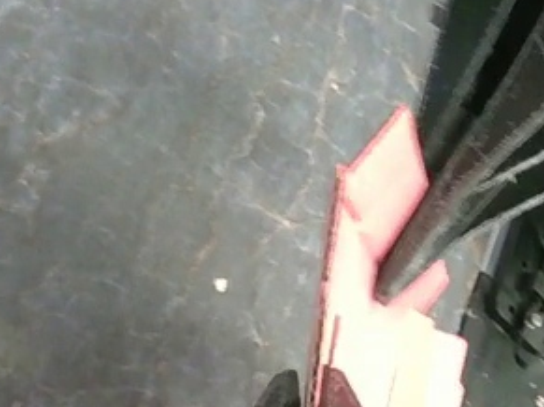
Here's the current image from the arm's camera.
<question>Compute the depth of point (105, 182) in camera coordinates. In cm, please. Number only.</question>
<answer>34.3</answer>
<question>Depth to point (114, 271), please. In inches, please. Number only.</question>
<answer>13.0</answer>
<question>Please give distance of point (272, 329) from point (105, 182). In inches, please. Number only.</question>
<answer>4.3</answer>
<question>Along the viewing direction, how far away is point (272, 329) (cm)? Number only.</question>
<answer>36.8</answer>
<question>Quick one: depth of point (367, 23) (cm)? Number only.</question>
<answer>49.2</answer>
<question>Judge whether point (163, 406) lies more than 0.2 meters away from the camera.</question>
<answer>yes</answer>
